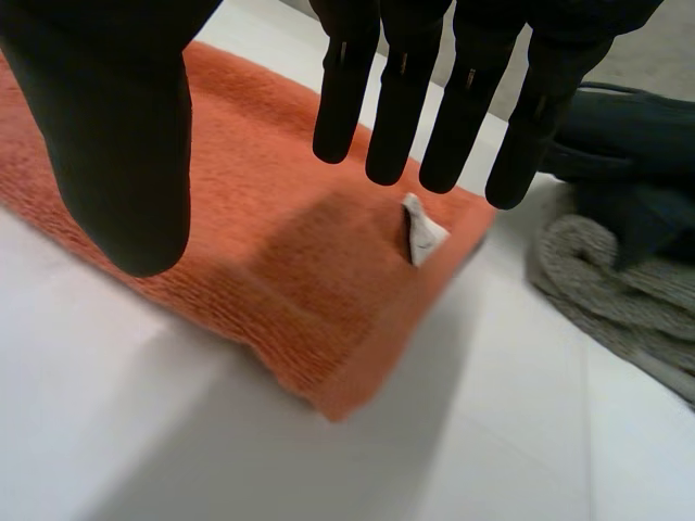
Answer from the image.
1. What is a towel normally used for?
A towel is normally used for drying the body, hands or other wet things.
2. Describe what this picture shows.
Black gripper fingers reach down from the top over an orange cloth with a small white tag, lying on a white surface beside a pile of grey and dark fabric.
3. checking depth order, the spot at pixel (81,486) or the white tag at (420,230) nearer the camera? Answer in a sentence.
That would be the spot at pixel (81,486).
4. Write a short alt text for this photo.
Black robotic fingers hover over an orange towel on a white surface, with folded grey and dark fabric at the right.
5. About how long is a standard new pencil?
A standard new pencil is about 19 centimetres long.
